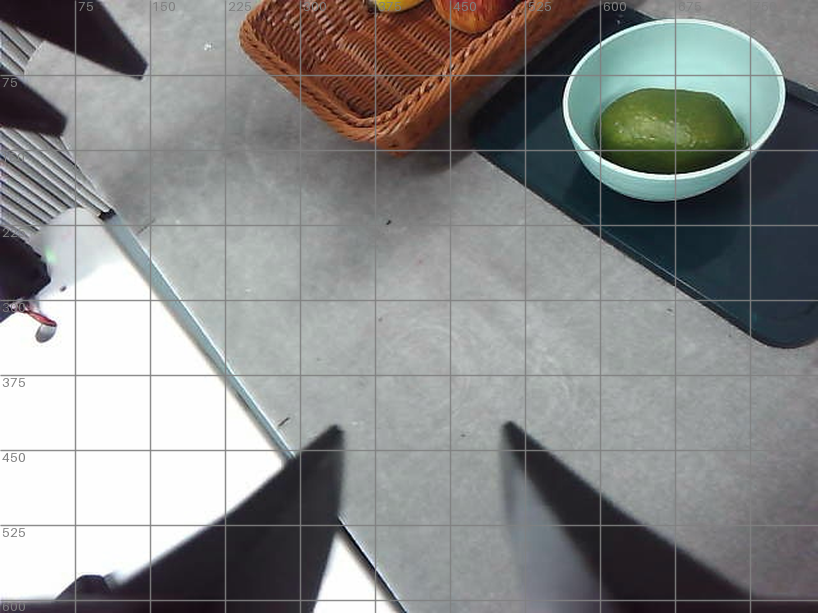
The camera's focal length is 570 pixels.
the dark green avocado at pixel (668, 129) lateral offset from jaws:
Right: 0.14 meters
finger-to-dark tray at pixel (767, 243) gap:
0.31 meters
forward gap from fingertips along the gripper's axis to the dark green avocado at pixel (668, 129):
0.24 meters
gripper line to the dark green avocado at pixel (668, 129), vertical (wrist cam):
Up: 0.05 meters
